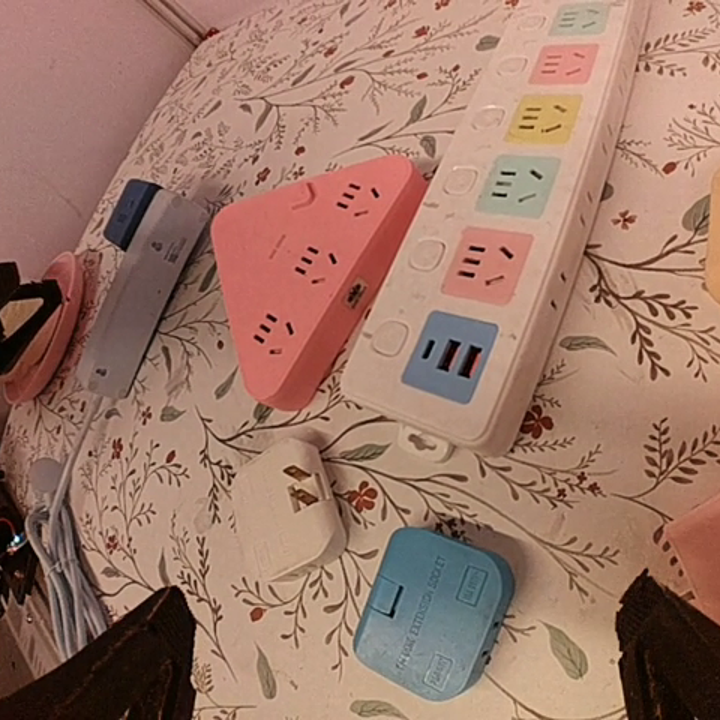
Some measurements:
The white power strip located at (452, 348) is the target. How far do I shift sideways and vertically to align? Right by 2 cm, up by 0 cm.
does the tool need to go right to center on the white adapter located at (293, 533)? No.
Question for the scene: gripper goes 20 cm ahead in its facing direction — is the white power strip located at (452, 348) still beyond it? No.
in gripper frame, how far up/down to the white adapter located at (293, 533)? Down by 8 cm.
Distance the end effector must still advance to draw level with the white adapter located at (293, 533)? Approximately 11 cm.
